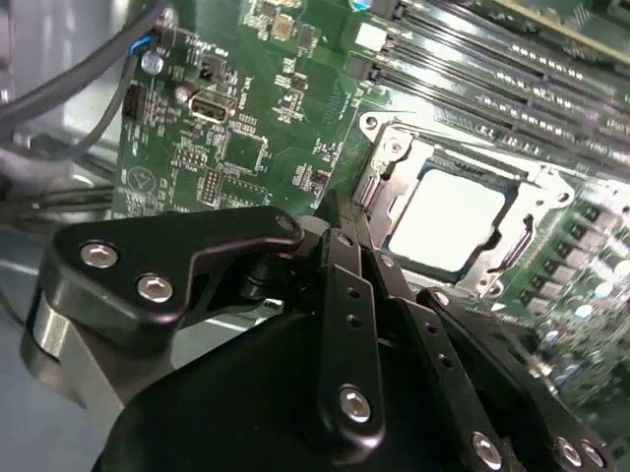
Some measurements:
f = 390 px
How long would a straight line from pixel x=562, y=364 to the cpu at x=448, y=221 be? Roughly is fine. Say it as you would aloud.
One hundred twenty-six millimetres

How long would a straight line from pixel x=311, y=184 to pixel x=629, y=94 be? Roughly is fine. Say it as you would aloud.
One hundred thirty-two millimetres

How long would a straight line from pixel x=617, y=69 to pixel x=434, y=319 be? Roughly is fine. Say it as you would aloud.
One hundred twenty-seven millimetres

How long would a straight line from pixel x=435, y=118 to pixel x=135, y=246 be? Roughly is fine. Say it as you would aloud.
One hundred twenty-six millimetres

